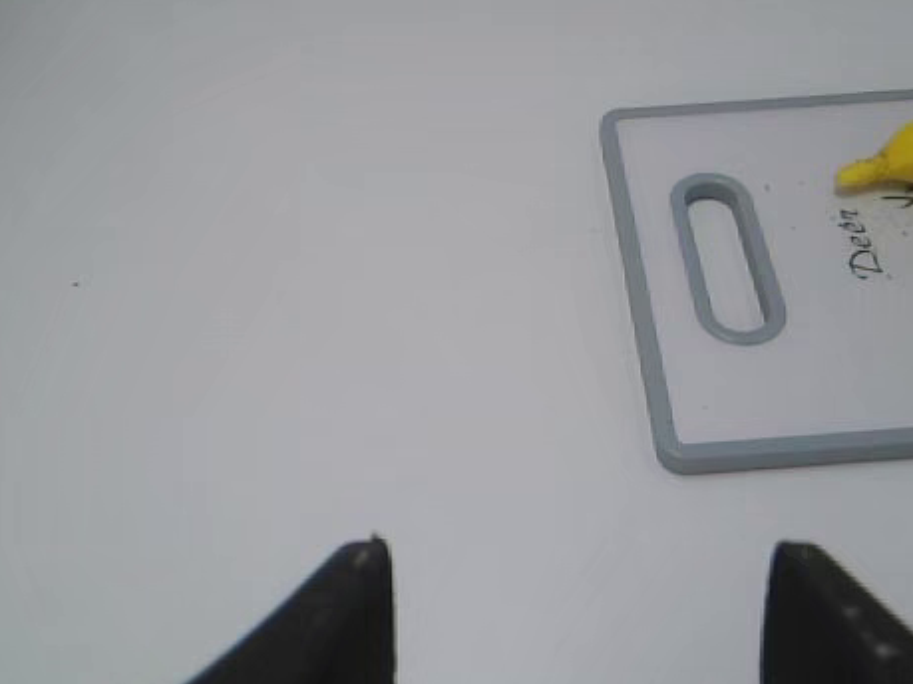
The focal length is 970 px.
the board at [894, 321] lateral offset from the jaws: 14.3 cm to the right.
TCP to the board along tool axis: 31.0 cm.
